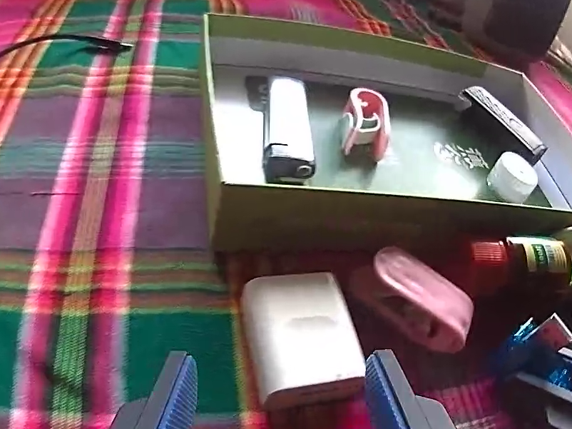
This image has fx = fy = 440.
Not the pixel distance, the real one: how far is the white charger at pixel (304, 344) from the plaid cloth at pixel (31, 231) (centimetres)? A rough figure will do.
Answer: 12 cm
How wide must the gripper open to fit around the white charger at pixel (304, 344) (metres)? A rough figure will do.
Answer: 0.03 m
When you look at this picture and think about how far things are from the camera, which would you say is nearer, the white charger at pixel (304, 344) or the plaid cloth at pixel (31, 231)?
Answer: the white charger
